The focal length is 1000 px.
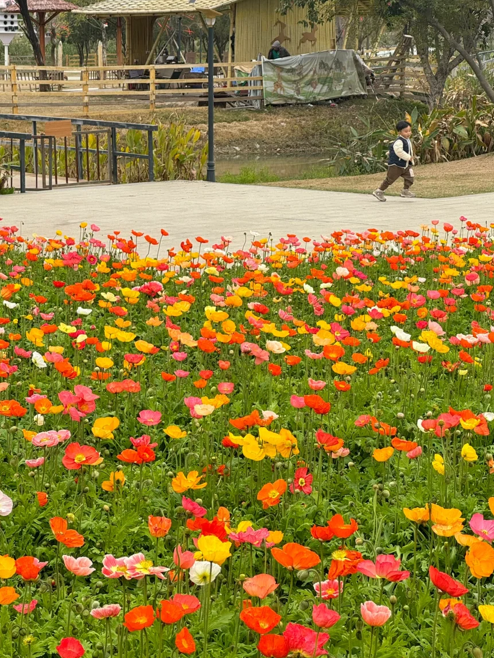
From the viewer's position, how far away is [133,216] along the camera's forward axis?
11.2m

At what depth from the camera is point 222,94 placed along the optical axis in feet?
113

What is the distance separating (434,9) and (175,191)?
15663mm

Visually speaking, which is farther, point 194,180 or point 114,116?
point 114,116

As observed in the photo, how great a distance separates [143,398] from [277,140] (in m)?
29.1

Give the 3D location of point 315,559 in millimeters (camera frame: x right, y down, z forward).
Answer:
(129, 432, 1894)

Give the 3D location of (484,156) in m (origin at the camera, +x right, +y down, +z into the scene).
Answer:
(5.19, -3.78, 21.99)

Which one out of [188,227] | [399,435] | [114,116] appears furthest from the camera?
[114,116]

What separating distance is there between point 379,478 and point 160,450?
2.65ft

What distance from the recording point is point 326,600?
2354mm

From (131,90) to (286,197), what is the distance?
22.6 m

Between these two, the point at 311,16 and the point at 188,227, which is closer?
the point at 188,227

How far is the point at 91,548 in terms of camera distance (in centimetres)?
277

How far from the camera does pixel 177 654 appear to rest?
2091 mm

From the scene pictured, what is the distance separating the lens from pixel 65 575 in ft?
8.96

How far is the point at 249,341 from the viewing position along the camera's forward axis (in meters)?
4.93

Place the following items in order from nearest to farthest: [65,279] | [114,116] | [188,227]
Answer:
[65,279] < [188,227] < [114,116]

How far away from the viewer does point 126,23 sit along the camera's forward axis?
3780cm

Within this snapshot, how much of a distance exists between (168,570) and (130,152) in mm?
14825

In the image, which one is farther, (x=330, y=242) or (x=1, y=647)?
(x=330, y=242)

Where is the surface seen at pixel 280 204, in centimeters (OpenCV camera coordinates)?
(44, -160, 1290)

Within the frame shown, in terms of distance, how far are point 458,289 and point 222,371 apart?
45.5 inches

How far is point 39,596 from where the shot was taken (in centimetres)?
248
